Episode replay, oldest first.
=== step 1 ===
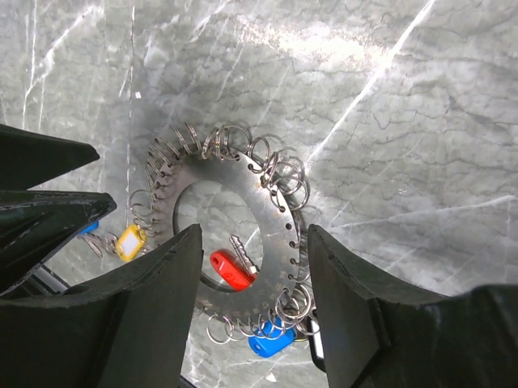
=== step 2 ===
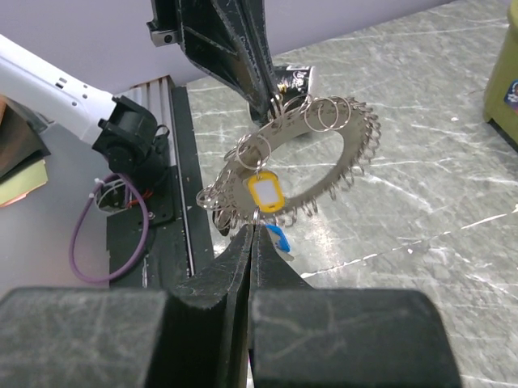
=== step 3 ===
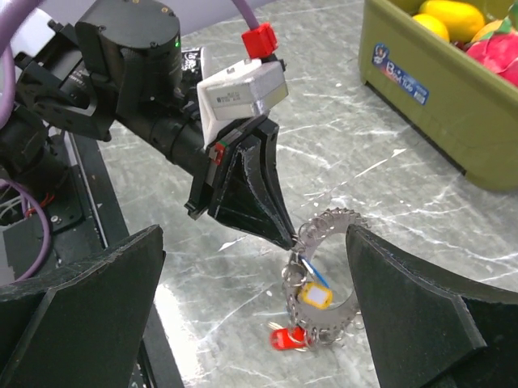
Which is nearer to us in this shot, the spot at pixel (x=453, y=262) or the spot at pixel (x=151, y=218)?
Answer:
the spot at pixel (x=453, y=262)
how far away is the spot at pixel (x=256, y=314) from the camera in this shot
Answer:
approximately 387 millimetres
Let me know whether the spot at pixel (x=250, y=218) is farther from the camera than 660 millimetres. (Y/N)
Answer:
N
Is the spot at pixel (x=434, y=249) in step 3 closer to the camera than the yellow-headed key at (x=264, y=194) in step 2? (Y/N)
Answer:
N
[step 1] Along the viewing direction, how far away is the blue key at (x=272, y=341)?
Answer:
approximately 233 millimetres
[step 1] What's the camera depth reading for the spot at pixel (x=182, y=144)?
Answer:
approximately 235 millimetres
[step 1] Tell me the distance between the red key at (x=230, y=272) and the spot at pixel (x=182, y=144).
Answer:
approximately 100 millimetres
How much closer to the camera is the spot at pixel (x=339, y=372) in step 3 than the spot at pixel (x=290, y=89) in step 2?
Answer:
151 millimetres
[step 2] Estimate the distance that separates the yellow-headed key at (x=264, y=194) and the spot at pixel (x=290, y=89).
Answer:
approximately 321 millimetres
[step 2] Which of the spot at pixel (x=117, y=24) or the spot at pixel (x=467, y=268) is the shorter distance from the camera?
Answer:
the spot at pixel (x=467, y=268)
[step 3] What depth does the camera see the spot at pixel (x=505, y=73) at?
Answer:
approximately 356 millimetres
